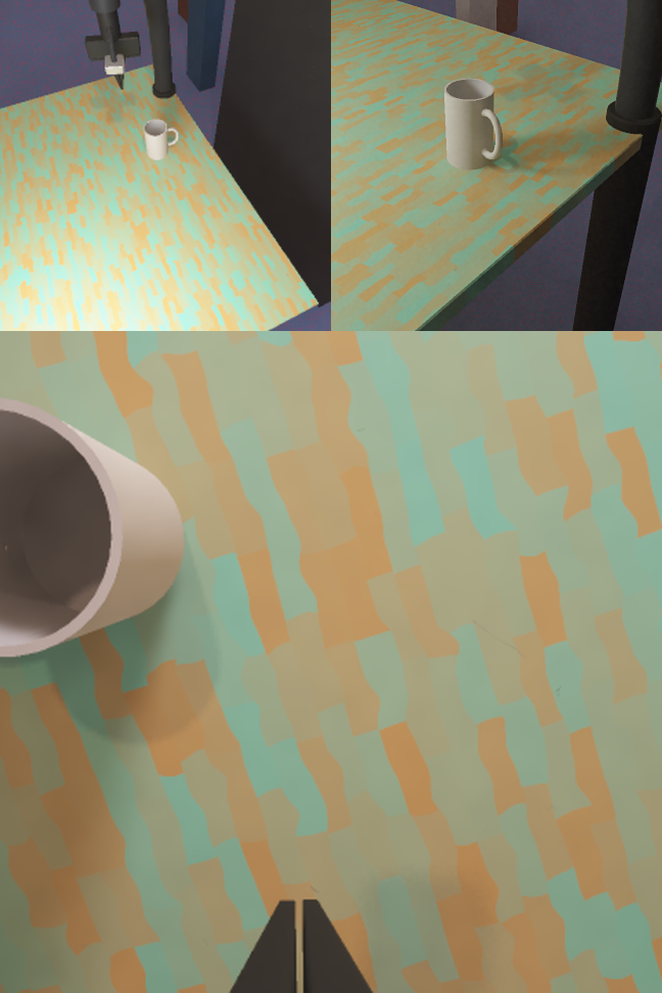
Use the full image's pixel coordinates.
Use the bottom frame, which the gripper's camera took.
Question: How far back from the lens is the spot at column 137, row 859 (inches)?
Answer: 13.0 inches

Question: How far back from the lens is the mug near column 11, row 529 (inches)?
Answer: 11.5 inches

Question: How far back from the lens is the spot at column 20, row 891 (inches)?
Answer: 13.0 inches

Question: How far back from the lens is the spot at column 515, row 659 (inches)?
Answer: 12.8 inches

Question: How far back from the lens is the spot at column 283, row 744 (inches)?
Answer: 12.8 inches

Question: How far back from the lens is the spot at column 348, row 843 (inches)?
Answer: 13.2 inches

